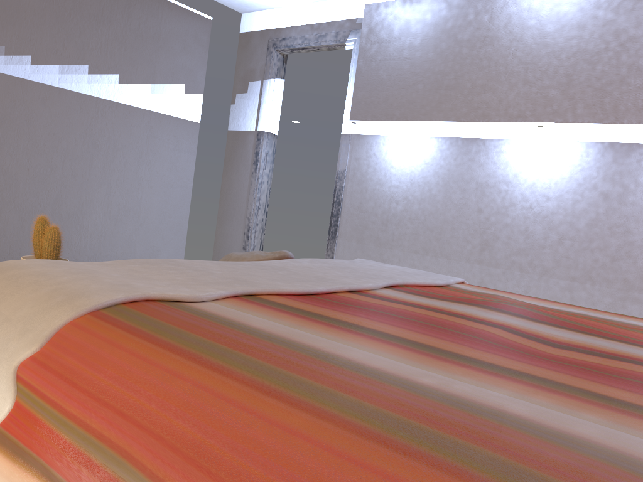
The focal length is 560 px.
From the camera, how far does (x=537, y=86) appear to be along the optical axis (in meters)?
3.24

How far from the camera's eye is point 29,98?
3.78m

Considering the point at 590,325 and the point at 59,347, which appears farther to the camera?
the point at 590,325

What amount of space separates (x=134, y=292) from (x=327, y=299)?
0.51 metres

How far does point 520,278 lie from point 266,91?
271cm

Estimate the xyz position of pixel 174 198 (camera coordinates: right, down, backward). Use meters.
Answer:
(-1.27, -0.37, -4.82)

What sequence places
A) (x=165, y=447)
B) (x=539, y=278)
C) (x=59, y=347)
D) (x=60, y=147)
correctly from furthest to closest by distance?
1. (x=60, y=147)
2. (x=539, y=278)
3. (x=59, y=347)
4. (x=165, y=447)

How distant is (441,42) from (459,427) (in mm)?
3380

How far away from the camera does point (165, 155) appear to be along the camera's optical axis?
469cm

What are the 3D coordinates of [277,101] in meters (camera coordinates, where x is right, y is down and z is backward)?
(-0.39, -1.24, -4.94)

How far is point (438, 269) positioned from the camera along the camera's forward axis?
3833 mm

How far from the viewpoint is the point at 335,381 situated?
0.78 metres

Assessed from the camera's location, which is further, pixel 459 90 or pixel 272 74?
pixel 272 74

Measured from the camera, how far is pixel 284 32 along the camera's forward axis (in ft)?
15.7

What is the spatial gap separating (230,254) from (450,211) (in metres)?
2.00

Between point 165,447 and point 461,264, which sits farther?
point 461,264

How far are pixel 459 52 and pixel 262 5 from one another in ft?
6.80

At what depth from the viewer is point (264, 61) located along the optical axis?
4933 millimetres

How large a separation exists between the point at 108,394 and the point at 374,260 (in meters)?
3.40

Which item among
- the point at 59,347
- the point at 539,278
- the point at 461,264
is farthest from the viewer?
the point at 461,264

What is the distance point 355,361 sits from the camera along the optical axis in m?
0.90

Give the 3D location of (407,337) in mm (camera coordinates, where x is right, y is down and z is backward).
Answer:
(170, 192, -1108)

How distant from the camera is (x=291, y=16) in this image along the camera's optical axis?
4.75m
